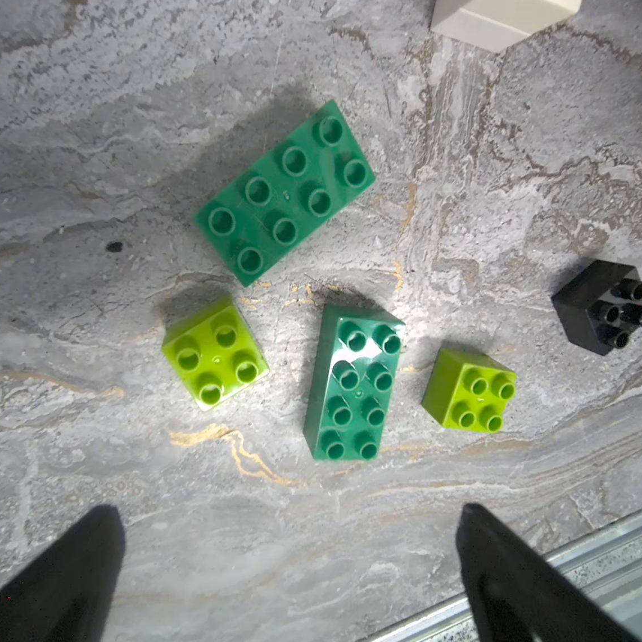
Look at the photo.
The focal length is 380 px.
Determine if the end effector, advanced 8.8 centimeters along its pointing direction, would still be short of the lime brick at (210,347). No.
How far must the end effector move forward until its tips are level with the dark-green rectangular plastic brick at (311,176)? 3.1 inches.
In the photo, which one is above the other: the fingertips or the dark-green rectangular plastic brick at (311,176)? The dark-green rectangular plastic brick at (311,176).
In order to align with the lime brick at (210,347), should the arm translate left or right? Left.
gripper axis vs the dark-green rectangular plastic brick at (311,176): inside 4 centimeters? No.
